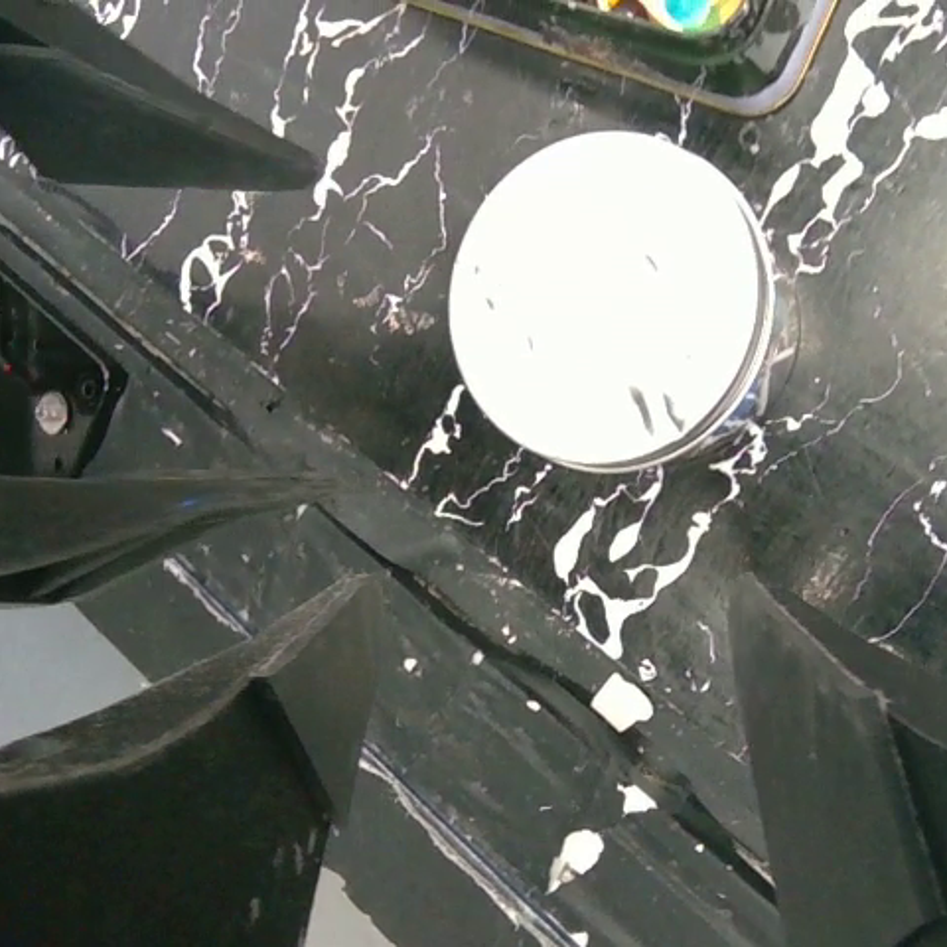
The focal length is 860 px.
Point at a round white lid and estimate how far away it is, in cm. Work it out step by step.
Location: (608, 287)
Edge pixels: (536, 450), (678, 146)
Size in pixels = sqrt((678 - 536)^2 + (450 - 146)^2) = 336 px
Real size ≈ 8.1 cm
Distance from the camera = focal length * real size / size in pixels = 860 * 8.1 / 336 = 20.7 cm
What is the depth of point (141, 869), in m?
0.081
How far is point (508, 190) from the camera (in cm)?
22.0
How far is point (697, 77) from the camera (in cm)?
24.5
